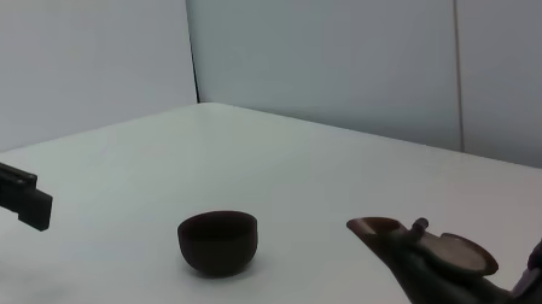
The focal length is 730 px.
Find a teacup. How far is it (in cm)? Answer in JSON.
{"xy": [219, 241], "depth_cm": 44.7}
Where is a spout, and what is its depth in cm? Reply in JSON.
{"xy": [403, 241], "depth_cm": 25.2}
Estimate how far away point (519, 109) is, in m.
0.595
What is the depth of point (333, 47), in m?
0.746
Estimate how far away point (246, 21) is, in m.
0.845
